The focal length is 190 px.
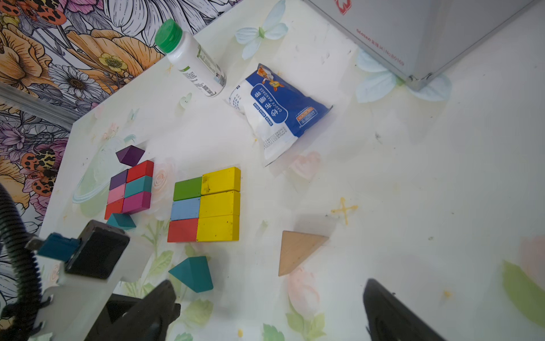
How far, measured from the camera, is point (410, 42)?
0.175 meters

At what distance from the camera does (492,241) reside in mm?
150

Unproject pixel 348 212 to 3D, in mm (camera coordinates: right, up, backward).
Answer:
(78, -41, -200)

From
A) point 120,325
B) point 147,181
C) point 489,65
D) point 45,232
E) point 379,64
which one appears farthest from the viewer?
point 45,232

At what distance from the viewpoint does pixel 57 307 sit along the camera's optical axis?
0.121 metres

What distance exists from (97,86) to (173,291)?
79.1 centimetres

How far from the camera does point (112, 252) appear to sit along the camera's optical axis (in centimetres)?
13.7

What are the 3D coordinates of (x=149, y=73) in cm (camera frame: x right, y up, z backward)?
(-32.3, 23.5, -50.3)

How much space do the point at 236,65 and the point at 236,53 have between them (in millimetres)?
26

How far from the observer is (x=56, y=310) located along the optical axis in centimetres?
12.0

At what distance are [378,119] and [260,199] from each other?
161 mm

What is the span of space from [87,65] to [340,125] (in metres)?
0.728

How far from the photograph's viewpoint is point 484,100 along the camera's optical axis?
179 mm

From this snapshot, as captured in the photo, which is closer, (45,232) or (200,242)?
(200,242)

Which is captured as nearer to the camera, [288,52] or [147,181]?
[288,52]

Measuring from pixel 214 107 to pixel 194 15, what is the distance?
0.268 metres

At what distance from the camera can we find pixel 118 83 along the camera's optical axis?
1.993 ft

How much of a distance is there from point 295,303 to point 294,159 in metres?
0.150

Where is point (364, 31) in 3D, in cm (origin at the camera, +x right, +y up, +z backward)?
(10.3, 14.4, -22.2)

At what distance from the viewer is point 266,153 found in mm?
243

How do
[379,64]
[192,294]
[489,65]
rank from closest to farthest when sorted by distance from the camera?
[489,65], [379,64], [192,294]

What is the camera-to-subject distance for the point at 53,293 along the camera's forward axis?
0.121 m

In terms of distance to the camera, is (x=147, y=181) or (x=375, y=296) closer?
(x=375, y=296)
